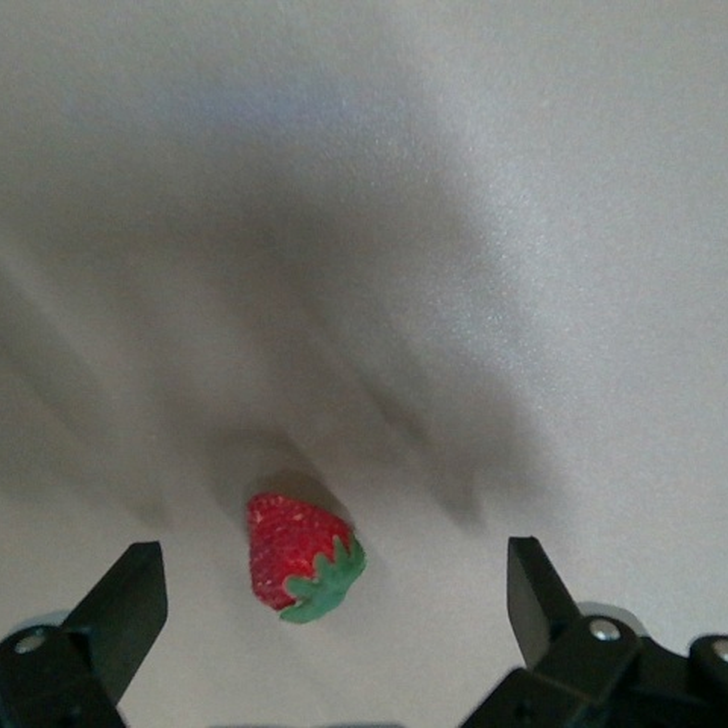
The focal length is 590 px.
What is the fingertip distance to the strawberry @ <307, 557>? approximately 0.015m
